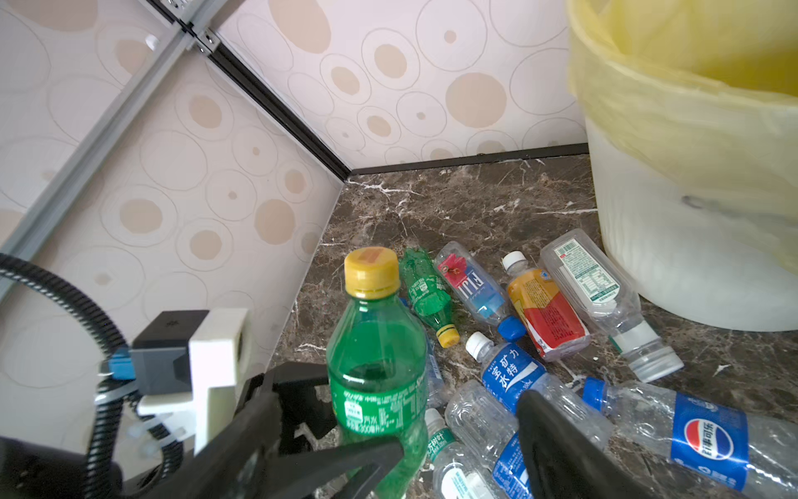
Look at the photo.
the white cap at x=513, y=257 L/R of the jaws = right
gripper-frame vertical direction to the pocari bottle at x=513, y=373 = down
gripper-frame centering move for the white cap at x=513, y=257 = right by 16.4 cm, down by 9.9 cm
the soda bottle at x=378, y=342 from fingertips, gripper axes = left by 0.9 cm, down by 2.4 cm, forward by 5.2 cm
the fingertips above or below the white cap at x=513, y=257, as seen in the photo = below
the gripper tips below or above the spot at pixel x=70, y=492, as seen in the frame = above
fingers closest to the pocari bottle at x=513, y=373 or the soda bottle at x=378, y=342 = the soda bottle
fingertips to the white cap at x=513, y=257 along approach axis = 27.7 cm
